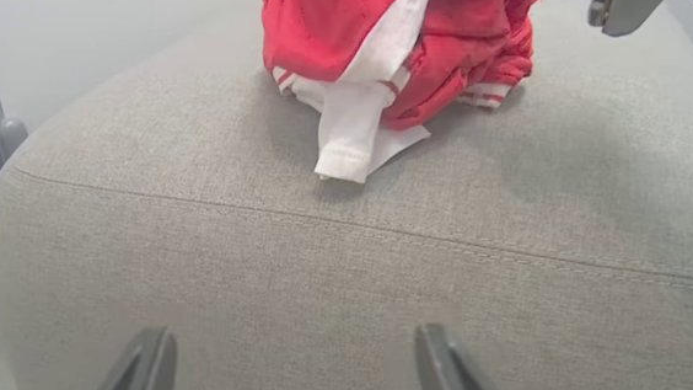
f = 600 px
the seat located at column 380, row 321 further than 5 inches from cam yes
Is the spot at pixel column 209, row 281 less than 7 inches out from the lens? no
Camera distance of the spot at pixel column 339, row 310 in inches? 13.0 inches
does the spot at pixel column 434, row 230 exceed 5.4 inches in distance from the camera yes
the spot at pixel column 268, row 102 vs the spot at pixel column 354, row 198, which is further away the spot at pixel column 268, row 102
